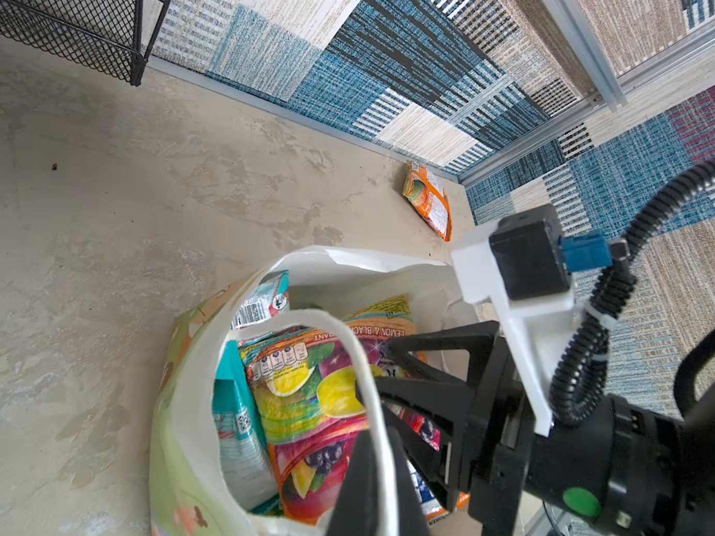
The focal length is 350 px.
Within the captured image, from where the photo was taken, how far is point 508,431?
0.157 meters

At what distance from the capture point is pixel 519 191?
861mm

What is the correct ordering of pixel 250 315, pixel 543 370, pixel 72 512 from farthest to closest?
pixel 72 512 > pixel 250 315 > pixel 543 370

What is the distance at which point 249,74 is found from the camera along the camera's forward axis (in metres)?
0.528

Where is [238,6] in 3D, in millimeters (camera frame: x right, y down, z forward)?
(-149, -311, 434)

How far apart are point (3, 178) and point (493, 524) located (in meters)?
0.446

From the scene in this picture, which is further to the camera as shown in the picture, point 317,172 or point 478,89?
point 478,89

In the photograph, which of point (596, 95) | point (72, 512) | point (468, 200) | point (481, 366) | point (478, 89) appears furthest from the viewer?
point (468, 200)

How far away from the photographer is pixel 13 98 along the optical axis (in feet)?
1.123

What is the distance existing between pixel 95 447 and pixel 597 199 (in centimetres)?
90.2

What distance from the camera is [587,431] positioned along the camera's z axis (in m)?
0.158

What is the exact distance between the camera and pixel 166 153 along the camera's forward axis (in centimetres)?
42.2

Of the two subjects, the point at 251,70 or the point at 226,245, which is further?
the point at 251,70

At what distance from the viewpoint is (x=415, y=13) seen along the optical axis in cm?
48.4

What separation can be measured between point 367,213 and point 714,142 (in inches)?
25.47

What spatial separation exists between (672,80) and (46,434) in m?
1.036

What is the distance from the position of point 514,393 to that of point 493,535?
0.059 meters

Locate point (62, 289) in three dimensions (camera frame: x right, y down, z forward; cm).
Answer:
(-26.1, 1.7, 32.5)

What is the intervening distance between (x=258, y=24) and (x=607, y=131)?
726 mm

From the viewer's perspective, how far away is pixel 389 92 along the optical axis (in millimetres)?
615

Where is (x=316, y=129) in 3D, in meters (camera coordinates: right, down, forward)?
(-0.072, -0.233, 0.615)

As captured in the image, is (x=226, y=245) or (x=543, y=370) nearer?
(x=543, y=370)

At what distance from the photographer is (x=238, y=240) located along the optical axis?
1.469 feet
